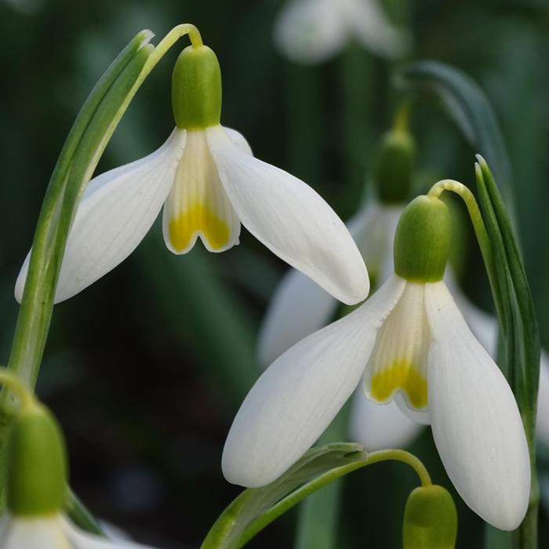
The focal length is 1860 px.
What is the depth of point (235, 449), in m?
0.16
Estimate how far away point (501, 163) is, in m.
0.21
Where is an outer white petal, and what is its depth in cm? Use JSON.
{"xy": [474, 419], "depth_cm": 16.2}
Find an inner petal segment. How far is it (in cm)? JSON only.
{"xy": [401, 353], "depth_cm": 16.9}
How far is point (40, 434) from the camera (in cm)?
13.8
